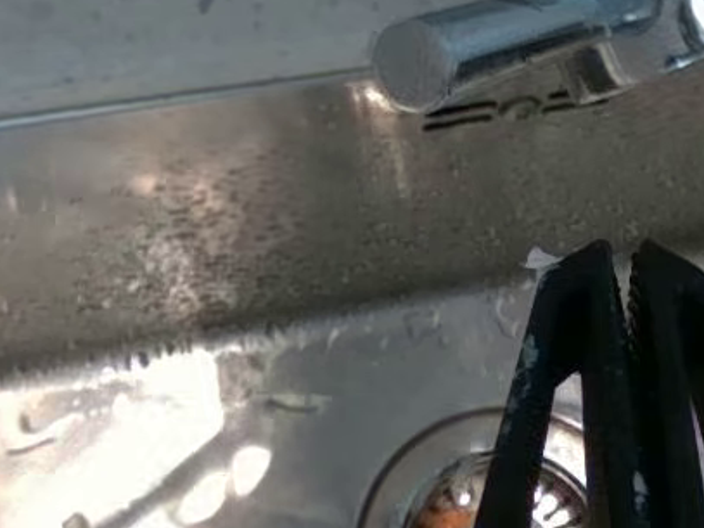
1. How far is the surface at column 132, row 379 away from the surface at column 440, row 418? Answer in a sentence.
In the real scene, the surface at column 132, row 379 and the surface at column 440, row 418 are separated by 11.9 centimetres, point to point.
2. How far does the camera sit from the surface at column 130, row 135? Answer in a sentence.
The surface at column 130, row 135 sits 27.6 centimetres from the camera.
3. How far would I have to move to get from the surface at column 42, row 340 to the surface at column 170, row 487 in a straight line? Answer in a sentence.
The Euclidean distance from the surface at column 42, row 340 to the surface at column 170, row 487 measures 7.4 centimetres.
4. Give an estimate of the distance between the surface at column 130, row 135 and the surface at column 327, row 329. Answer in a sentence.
Measured in 3D, the distance from the surface at column 130, row 135 to the surface at column 327, row 329 is 18.7 centimetres.
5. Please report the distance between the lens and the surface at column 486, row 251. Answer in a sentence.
From the viewpoint of this photo, the surface at column 486, row 251 is 41.2 centimetres away.
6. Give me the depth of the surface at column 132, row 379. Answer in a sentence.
From the lens, the surface at column 132, row 379 is about 44.3 centimetres away.
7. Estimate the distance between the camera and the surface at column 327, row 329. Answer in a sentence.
The distance between the camera and the surface at column 327, row 329 comes out to 45.0 centimetres.
